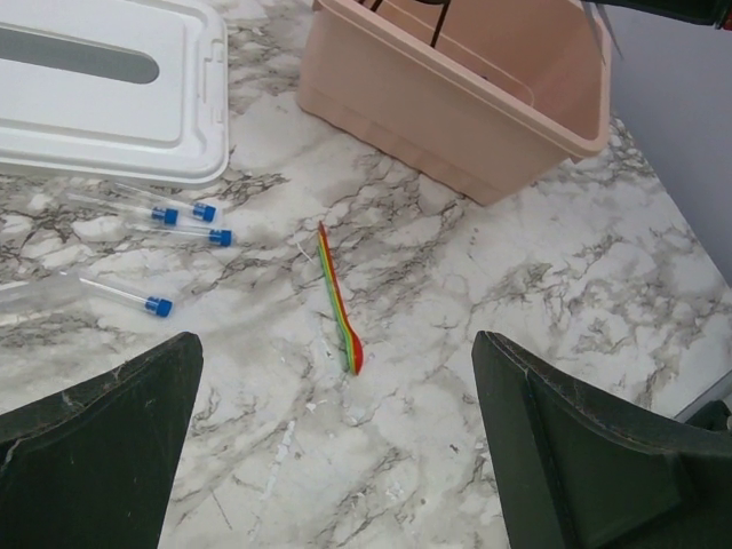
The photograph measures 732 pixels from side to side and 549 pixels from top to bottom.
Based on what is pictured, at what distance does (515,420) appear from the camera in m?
0.113

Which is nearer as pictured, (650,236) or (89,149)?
(89,149)

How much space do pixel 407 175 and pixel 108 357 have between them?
0.335 meters

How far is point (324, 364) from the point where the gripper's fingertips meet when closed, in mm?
267

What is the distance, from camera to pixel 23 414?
0.277 ft

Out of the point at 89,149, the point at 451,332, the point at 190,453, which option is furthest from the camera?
the point at 451,332

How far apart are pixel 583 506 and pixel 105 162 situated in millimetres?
415

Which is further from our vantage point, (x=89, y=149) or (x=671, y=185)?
(x=671, y=185)

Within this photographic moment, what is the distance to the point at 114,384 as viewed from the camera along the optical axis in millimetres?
98

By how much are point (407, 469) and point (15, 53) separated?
0.463 meters

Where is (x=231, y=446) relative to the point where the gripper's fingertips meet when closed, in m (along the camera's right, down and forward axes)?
(-0.090, 0.105, 0.208)

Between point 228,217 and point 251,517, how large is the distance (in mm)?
239

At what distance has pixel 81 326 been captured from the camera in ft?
1.143

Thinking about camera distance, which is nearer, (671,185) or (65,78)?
(65,78)

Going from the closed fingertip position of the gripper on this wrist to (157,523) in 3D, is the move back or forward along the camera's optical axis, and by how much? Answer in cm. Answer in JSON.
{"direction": "back", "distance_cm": 3.3}

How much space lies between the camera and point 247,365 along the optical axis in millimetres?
384

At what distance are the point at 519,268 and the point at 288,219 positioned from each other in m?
0.258

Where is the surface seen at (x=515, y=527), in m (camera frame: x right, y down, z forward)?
(0.034, 0.059, 0.113)

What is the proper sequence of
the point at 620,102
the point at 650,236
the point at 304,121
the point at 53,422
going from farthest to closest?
the point at 620,102 → the point at 650,236 → the point at 304,121 → the point at 53,422

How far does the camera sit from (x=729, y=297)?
0.672 metres

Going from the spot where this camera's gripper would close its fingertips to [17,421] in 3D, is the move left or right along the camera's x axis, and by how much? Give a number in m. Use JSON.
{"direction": "left", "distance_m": 0.049}

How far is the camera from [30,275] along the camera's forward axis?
0.350 meters

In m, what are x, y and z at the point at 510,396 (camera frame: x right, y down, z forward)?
(0.034, 0.028, 0.115)

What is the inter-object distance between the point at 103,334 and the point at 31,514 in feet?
1.039

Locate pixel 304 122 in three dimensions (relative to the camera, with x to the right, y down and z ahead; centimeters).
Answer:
(-6.2, -15.4, 50.4)

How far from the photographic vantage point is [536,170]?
18.80 inches

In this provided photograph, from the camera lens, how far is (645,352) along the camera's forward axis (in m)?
0.565
